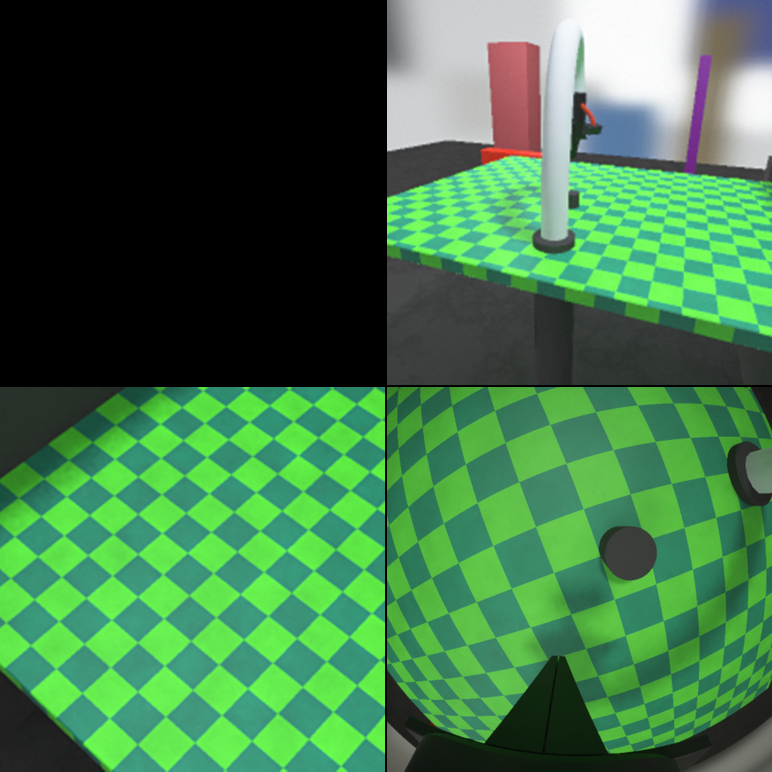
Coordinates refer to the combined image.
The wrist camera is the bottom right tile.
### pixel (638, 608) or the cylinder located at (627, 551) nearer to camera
the cylinder located at (627, 551)

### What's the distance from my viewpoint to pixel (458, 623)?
around 8.5 in

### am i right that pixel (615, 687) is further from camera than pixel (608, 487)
yes

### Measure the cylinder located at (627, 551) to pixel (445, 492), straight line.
around 8.2 in

